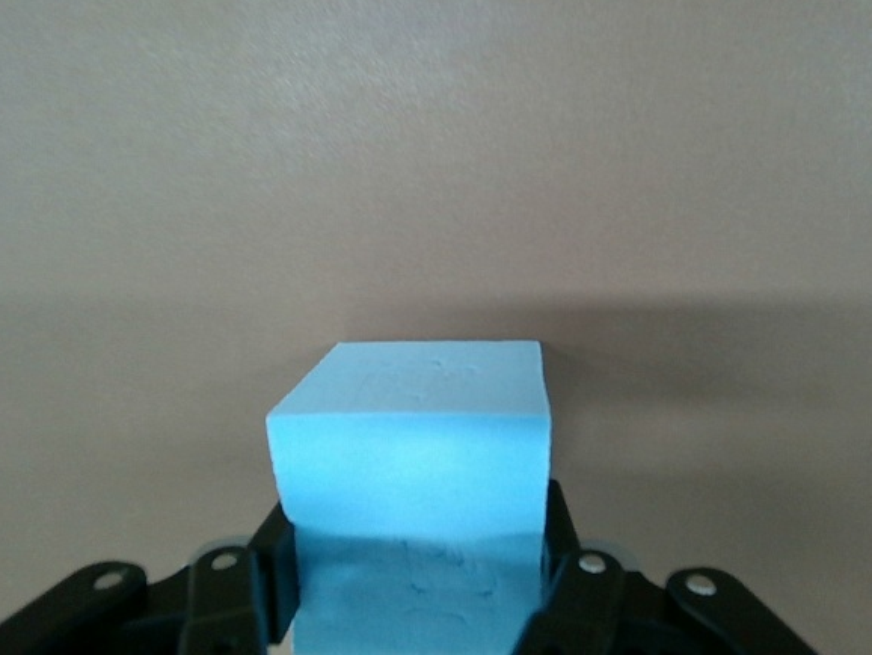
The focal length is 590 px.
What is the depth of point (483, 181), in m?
0.172
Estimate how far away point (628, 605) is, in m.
0.107
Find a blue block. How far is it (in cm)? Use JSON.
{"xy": [409, 447], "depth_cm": 12.4}
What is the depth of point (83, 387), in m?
0.191
